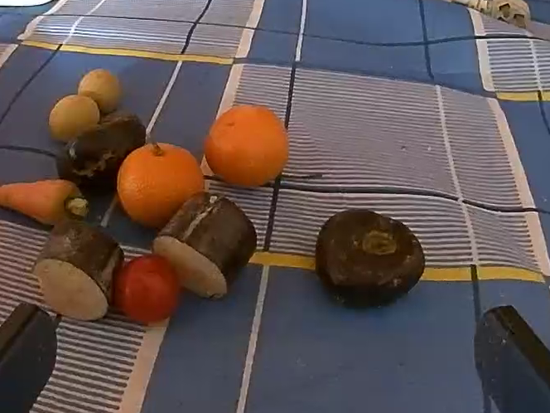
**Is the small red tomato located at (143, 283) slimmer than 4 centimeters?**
Yep

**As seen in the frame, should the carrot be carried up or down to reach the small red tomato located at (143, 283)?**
down

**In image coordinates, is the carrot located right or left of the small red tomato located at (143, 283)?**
left

